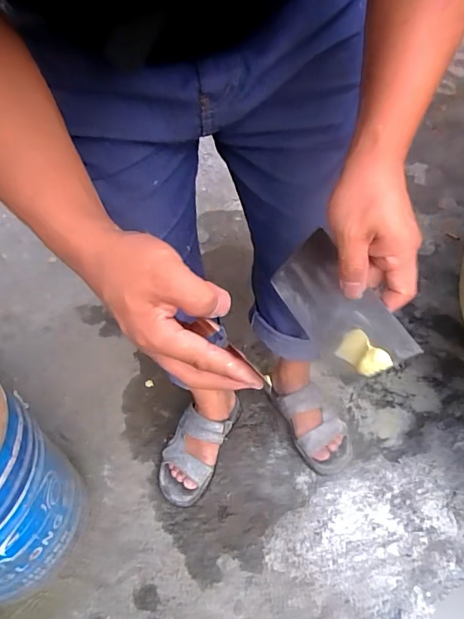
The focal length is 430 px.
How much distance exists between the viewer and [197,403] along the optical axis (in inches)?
31.98

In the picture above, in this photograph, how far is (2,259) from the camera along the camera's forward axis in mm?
1254

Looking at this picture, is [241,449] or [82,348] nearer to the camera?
[241,449]

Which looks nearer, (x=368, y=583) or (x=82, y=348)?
(x=368, y=583)

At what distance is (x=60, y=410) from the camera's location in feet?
3.121

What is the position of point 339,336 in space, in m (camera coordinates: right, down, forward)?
(0.095, 0.024, 0.378)

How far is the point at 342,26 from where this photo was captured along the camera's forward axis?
17.11 inches

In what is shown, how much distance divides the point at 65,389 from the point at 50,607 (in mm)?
447

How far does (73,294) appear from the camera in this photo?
1.172 m

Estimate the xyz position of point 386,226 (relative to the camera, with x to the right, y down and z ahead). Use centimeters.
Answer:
(11.5, -6.1, 32.5)

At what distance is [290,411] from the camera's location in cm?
81.5

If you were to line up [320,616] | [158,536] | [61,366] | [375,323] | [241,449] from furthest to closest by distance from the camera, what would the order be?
1. [61,366]
2. [241,449]
3. [158,536]
4. [320,616]
5. [375,323]

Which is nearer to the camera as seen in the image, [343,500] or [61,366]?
[343,500]

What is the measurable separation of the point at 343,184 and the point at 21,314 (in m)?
1.072

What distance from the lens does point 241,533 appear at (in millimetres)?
727

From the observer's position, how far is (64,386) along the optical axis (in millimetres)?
996

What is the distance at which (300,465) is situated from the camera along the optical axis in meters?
0.818

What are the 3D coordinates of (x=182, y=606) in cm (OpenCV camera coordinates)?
(-8.2, 48.9, 67.2)

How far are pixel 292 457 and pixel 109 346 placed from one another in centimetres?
52.6

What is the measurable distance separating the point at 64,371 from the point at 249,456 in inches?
19.97

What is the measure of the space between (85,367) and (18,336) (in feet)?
0.809

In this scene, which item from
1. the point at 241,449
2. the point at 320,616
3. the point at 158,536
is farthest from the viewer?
the point at 241,449

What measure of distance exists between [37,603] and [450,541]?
28.02 inches
